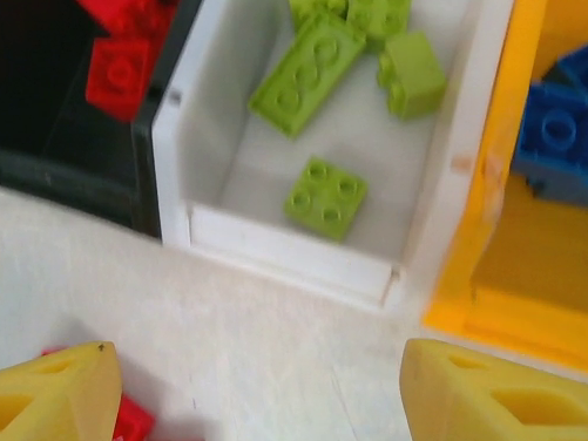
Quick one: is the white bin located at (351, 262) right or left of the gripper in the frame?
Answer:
right
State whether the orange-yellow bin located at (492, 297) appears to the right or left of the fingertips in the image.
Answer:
right
